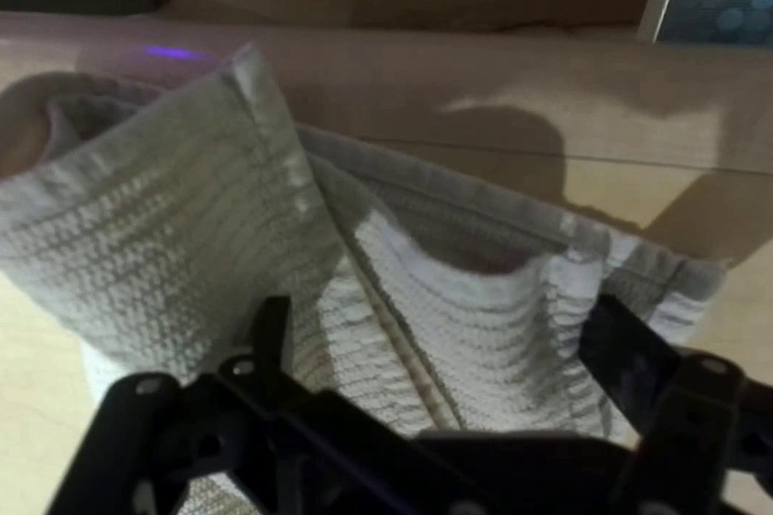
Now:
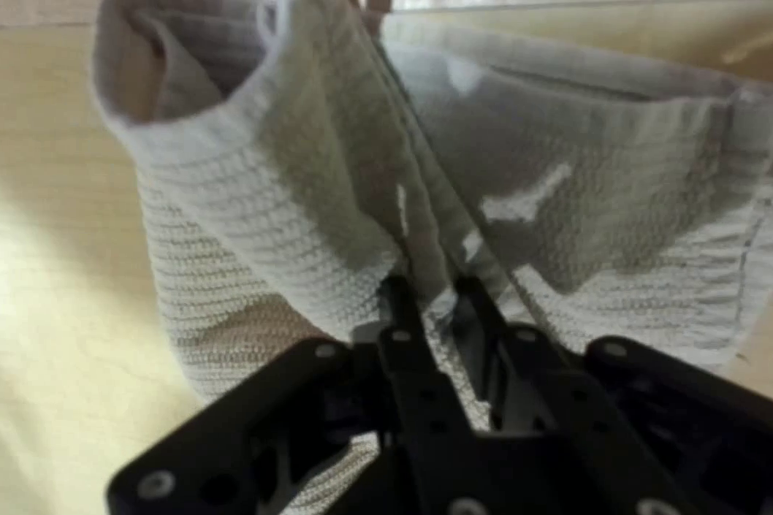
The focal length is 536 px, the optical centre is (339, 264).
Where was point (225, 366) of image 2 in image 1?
hidden
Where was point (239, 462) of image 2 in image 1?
on the gripper
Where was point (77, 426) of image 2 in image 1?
out of view
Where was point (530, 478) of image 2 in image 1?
on the gripper
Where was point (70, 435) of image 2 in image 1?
out of view
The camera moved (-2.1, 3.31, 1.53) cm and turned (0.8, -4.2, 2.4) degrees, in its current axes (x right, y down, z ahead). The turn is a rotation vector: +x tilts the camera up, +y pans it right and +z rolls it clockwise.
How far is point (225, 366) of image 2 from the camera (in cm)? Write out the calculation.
In image 1: hidden, so can't triangulate
Depth by eye ~ 18.8 cm
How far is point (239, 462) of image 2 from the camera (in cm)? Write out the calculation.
In image 1: it moves with the camera, so can't triangulate
Depth by eye ~ 8.9 cm
